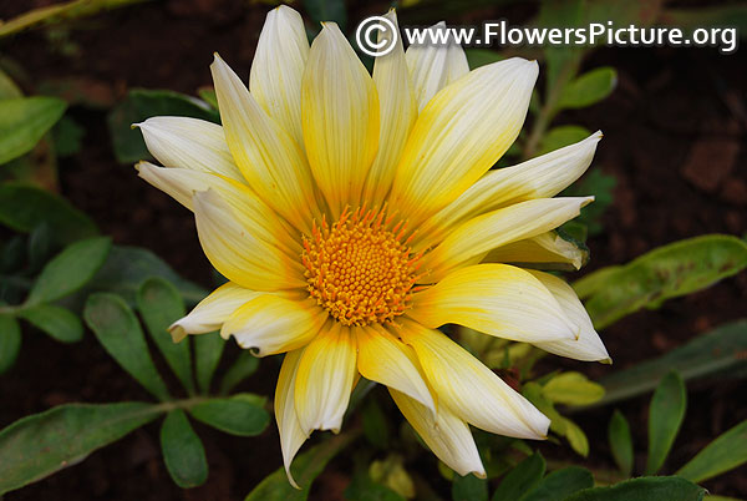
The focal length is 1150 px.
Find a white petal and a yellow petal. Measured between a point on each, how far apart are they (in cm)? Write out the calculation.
White petal: pixel (339, 117), depth ≈ 18.7 cm
Yellow petal: pixel (390, 117), depth ≈ 19.2 cm
Difference in the image plane ≈ 0.8 cm
Depth difference = 19.2 − 18.7 = 0.5 cm
Distance = √(difference in the image plane² + depth difference²) = √(0.8² + 0.5²) = 0.9 cm
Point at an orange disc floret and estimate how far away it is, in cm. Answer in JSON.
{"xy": [360, 267], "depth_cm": 19.9}
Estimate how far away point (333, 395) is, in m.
0.169
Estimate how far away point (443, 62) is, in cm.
19.8
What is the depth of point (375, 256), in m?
0.202
